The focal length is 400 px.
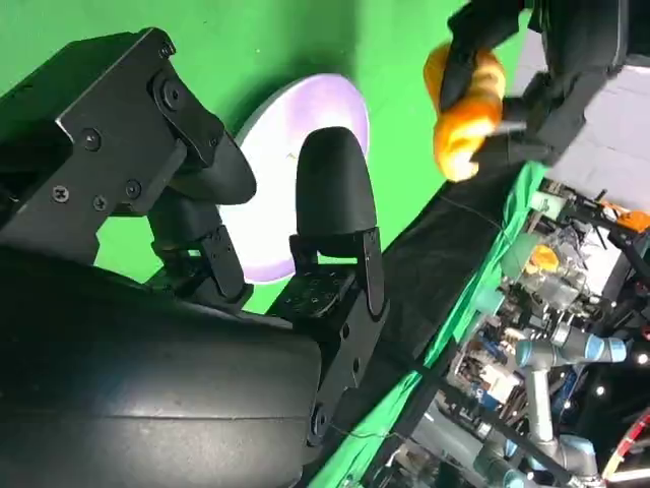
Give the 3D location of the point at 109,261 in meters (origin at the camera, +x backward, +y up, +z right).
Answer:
(-0.242, -0.012, -0.133)

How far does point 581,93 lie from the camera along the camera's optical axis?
0.684ft

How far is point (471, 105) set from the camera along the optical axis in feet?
0.79

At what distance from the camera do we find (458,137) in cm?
24.3

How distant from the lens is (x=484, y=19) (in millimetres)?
225

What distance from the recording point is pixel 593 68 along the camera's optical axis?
7.51 inches

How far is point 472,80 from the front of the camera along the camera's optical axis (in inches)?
9.70

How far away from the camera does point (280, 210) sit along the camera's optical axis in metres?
0.36

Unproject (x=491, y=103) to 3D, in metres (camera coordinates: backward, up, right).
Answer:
(-0.240, 0.084, 0.101)

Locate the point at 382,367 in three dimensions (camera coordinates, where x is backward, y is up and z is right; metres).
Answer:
(-0.800, -0.254, 0.115)

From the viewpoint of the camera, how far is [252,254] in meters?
0.34

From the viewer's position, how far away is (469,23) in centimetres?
22.9
